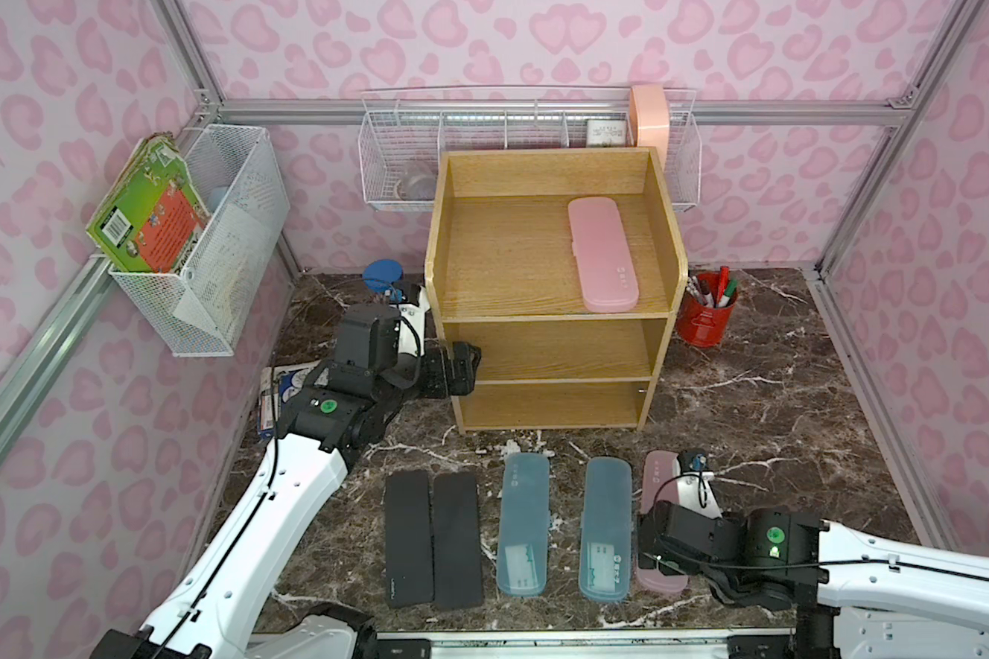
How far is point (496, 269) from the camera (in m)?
0.788
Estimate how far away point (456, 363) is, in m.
0.694
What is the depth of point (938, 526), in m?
0.916
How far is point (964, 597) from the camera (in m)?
0.453
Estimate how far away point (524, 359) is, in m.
0.877
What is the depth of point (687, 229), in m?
1.207
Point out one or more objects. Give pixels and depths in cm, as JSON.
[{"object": "red pen cup", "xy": [702, 319], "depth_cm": 105.8}]
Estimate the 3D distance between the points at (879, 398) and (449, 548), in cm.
84.4
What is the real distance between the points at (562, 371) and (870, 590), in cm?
47.5
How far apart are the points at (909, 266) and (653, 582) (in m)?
0.728
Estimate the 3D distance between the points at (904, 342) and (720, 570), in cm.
73.4
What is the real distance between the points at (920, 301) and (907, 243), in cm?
10.9
